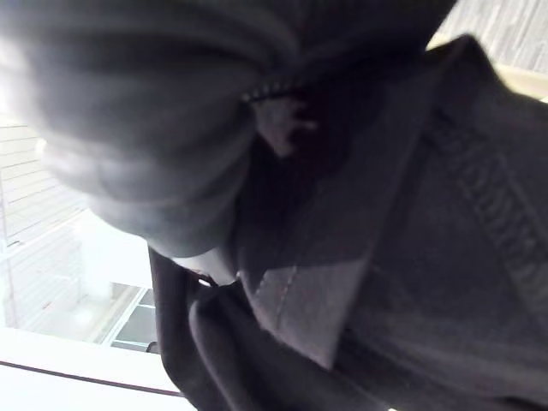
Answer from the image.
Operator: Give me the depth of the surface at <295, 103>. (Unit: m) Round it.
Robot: Approximately 0.07 m.
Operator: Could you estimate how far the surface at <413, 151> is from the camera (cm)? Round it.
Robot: Approximately 6 cm.
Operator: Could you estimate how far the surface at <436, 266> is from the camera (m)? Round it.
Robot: Approximately 0.06 m.
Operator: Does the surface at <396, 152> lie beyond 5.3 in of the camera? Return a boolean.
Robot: False
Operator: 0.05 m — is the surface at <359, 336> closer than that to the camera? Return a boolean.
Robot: False
